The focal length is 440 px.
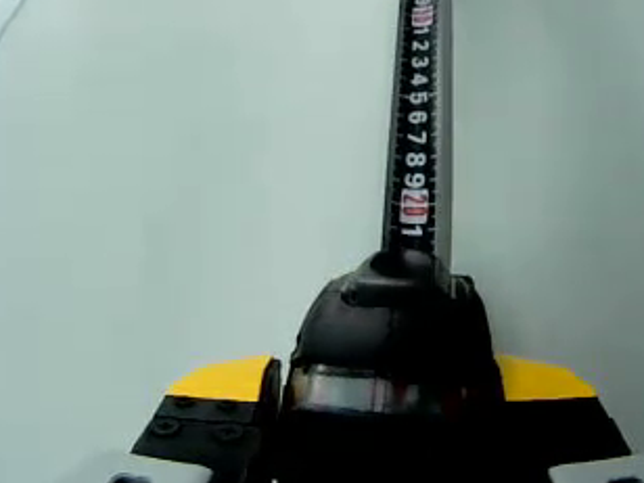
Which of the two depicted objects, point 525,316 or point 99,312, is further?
point 99,312

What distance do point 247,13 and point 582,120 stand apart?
7.91 inches

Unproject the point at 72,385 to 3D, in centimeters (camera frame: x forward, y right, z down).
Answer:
(19.2, -12.8, 7.8)

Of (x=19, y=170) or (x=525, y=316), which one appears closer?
(x=525, y=316)

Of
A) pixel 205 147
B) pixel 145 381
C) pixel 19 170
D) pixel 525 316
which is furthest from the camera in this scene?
pixel 19 170

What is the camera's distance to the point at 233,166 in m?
0.21

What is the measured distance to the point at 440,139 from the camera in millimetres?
182

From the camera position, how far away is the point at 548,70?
188 mm

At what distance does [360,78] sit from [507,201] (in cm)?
9.5

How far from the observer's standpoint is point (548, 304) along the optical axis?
0.16 meters

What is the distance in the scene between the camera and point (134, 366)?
189 mm

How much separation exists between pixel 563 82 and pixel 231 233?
0.579 ft

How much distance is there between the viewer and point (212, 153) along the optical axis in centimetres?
21.4

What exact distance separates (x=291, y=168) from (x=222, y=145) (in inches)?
1.59

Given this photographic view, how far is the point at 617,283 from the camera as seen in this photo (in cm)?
15.4

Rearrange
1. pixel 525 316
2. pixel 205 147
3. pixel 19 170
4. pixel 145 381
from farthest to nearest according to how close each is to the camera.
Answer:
pixel 19 170 → pixel 205 147 → pixel 145 381 → pixel 525 316

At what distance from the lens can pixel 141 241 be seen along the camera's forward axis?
208mm

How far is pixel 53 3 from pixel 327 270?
1.185 ft

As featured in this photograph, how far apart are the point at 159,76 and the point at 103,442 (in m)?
0.20

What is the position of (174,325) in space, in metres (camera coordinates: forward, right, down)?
(0.191, -0.067, 0.039)

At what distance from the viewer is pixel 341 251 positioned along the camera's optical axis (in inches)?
7.31

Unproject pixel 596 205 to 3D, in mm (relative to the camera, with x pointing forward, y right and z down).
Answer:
(165, 118, -12)
